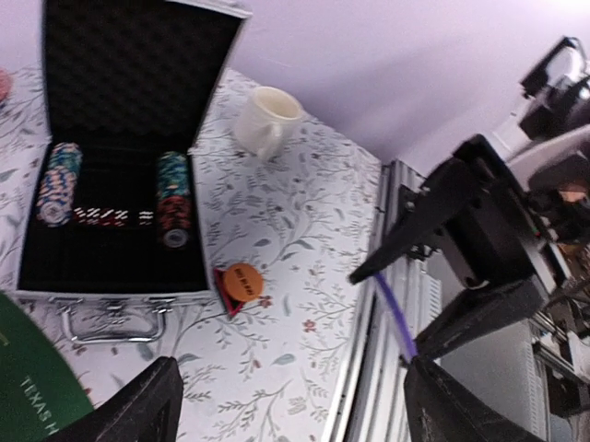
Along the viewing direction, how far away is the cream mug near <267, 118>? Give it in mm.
The depth is 463 mm.
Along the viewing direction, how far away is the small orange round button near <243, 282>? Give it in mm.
The depth is 349 mm.
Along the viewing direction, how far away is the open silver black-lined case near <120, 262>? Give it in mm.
The depth is 297 mm.
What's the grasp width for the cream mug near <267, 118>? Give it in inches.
I'd estimate 3.5 in.
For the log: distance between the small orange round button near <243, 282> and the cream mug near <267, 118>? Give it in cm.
Estimated: 25.3 cm.
